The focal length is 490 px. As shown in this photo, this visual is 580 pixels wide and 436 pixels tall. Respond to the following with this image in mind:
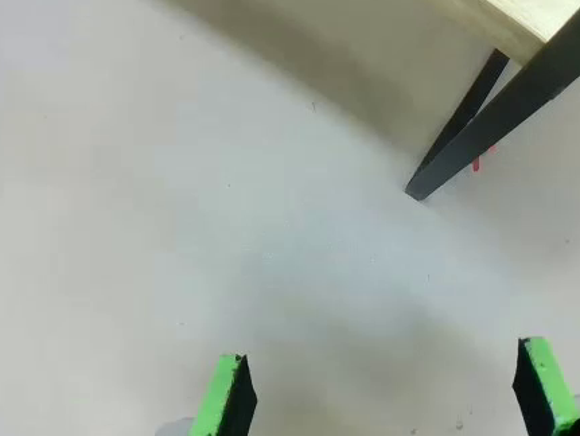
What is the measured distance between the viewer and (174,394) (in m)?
0.234

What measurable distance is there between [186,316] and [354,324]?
8.4 cm

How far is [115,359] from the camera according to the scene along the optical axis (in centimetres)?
23.8

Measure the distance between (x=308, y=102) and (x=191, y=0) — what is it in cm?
9.3

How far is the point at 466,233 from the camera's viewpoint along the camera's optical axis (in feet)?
0.778

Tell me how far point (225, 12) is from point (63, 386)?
0.735 ft

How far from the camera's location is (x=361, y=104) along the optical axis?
247 millimetres

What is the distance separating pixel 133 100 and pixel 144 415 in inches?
6.58

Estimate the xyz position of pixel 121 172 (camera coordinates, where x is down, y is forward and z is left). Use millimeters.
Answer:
(-24, 249, 89)

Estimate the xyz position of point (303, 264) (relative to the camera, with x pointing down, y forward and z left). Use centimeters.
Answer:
(2.3, 23.9, -0.6)

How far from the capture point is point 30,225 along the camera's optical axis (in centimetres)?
24.8

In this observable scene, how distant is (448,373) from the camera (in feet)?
0.752

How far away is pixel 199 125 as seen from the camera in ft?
0.818

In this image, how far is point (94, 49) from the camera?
258mm

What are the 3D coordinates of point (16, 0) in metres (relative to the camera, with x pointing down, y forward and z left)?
(-0.142, 0.266, 0.181)

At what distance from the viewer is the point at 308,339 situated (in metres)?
0.235

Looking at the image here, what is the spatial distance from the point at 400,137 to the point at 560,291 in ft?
0.391

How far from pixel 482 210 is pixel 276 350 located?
126 mm
